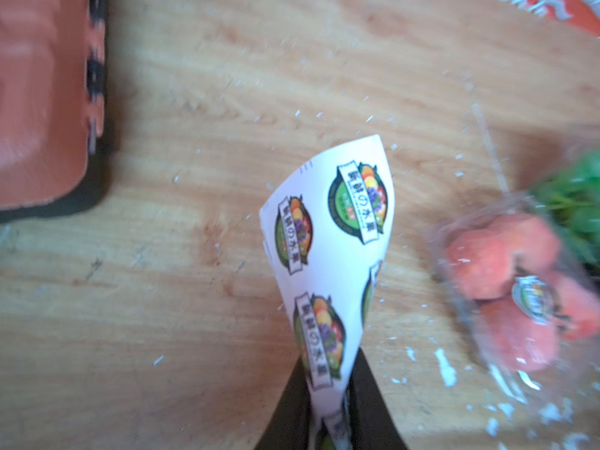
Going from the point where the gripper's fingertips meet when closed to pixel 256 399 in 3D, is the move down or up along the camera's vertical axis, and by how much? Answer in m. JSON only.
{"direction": "down", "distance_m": 0.038}

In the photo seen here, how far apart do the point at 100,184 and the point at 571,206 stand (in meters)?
0.322

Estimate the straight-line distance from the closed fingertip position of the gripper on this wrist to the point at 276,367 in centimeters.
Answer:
6.0

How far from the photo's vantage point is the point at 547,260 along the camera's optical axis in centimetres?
14.9

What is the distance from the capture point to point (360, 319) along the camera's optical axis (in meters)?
0.073

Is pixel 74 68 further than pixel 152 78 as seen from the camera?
No

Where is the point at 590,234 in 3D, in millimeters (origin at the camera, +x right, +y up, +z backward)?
(215, -7, -162)

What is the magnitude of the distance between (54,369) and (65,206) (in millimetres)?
74

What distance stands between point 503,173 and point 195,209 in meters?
0.270

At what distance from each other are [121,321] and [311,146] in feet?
0.520

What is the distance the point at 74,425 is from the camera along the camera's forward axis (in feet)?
0.424

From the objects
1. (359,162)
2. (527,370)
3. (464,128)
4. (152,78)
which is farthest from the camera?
(464,128)

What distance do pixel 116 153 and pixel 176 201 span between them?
51mm

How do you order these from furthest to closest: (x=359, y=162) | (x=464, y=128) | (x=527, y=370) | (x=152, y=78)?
(x=464, y=128), (x=152, y=78), (x=527, y=370), (x=359, y=162)

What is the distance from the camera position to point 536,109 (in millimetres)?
265

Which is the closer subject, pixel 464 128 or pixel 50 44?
pixel 50 44

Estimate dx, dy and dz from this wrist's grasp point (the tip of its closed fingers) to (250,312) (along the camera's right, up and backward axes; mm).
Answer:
(-39, 0, -57)

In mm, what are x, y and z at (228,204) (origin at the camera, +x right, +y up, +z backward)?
(-47, 13, -176)

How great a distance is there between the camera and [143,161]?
7.08 inches

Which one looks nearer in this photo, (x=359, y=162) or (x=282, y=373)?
(x=359, y=162)

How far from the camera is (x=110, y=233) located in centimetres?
16.1

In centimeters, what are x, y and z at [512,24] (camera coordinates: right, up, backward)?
(31.7, 28.1, -33.3)

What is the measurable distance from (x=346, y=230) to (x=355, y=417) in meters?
0.047

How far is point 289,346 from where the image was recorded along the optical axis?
0.149 meters

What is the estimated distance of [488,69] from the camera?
28.0cm

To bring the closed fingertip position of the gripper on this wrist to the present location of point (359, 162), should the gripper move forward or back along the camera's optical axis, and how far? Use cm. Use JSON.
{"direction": "back", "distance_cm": 1.8}

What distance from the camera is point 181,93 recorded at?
20.5 centimetres
